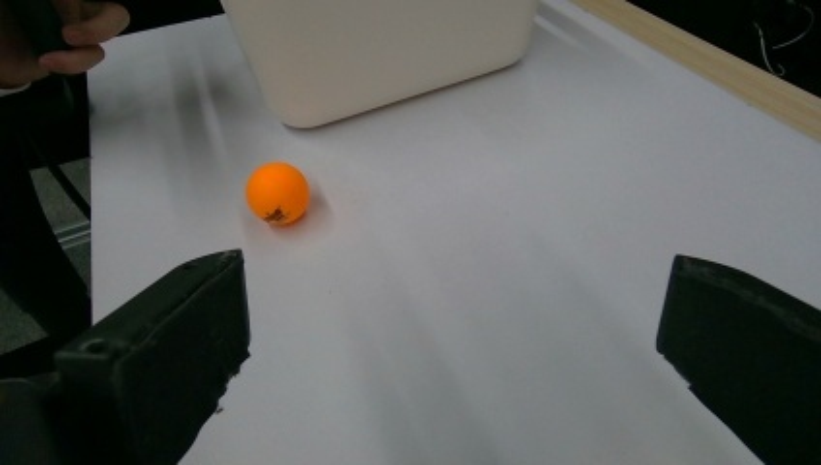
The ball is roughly 39mm across.
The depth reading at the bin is 314mm.
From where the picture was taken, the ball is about 258mm away.
